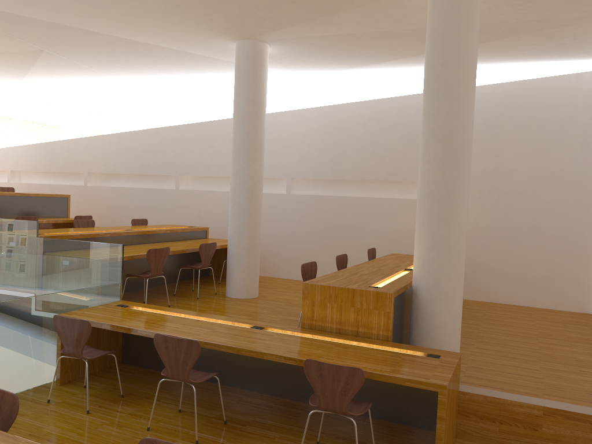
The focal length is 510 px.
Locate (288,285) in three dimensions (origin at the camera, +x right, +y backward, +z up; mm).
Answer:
(-117, -7678, -957)

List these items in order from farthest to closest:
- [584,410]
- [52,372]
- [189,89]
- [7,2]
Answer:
[189,89]
[7,2]
[52,372]
[584,410]

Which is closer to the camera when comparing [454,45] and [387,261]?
[454,45]

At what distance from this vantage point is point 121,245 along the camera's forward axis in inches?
197

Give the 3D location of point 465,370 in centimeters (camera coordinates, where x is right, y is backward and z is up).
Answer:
(134, -405, -118)

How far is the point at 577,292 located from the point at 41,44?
8.22 metres

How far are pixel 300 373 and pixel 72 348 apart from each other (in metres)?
1.79

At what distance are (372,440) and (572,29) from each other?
4.56m

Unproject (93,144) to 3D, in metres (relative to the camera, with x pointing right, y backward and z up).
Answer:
(-3.94, -9.98, 1.51)

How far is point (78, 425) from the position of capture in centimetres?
361

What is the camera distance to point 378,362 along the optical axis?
11.2 feet

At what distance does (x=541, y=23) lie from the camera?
5.20 meters

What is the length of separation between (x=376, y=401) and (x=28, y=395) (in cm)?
277

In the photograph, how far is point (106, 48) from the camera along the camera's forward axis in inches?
295

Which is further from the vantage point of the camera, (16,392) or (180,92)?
(180,92)

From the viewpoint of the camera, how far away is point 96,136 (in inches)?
391

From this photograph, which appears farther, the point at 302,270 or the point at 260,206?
the point at 260,206

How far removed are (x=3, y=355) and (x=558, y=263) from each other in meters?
6.38

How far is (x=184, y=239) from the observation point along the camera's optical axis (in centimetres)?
775

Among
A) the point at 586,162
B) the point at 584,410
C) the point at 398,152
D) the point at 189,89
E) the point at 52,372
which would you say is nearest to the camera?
the point at 584,410

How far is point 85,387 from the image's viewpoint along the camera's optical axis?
431 cm

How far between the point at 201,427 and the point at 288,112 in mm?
5652

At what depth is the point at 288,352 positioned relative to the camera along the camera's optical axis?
354 cm
